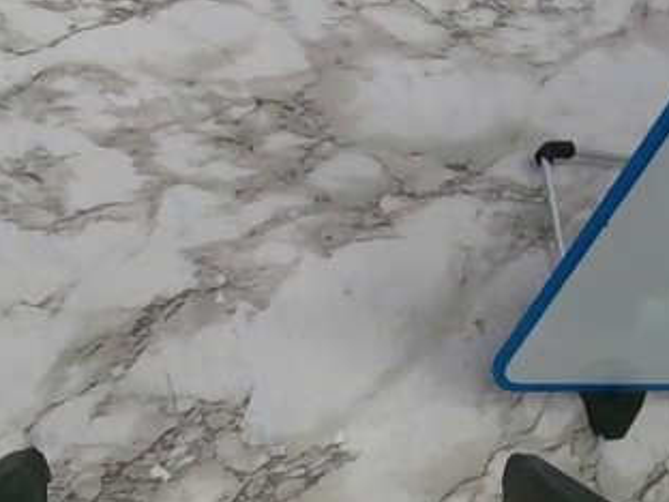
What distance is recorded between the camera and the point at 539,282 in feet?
1.533

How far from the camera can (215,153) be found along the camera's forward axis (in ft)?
1.381

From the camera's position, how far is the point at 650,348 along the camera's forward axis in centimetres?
41.4

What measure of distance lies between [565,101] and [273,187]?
0.693 feet

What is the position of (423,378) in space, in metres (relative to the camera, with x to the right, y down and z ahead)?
(0.044, 0.064, 0.414)

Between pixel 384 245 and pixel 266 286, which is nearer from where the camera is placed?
pixel 266 286

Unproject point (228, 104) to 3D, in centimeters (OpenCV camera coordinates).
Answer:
(-5.4, -7.3, 43.6)

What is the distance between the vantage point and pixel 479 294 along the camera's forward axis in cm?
44.8

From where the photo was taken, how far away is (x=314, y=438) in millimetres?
378

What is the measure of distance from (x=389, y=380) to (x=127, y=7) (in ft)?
0.746

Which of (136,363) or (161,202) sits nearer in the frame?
(136,363)

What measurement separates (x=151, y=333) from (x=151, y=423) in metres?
0.041

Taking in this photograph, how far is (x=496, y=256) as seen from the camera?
1.521 ft

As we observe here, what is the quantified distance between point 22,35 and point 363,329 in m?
0.213

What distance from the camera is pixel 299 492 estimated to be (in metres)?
0.365

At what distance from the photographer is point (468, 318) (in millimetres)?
439

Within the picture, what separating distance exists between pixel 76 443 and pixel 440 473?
0.561ft

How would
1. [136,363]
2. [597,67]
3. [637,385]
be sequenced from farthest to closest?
[597,67]
[637,385]
[136,363]

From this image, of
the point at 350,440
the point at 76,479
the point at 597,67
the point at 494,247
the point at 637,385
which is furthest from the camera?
the point at 597,67

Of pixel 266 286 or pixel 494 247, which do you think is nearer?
pixel 266 286

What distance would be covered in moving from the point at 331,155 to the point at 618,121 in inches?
8.18

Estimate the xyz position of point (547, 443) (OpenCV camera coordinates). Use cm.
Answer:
(11.0, 9.9, 42.7)

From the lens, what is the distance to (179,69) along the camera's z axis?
17.02 inches
